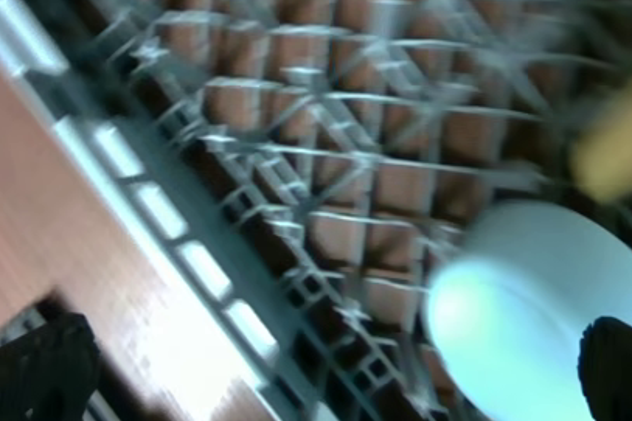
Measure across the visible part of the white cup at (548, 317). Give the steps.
True span ≈ 11.1 cm
Opposite edges: (469, 400), (621, 242)
Span in the image = √((621 − 469)² + (400 − 242)²) = 219 px
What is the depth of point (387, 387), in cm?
32.7
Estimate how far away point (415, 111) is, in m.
0.32
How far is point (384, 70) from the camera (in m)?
0.32
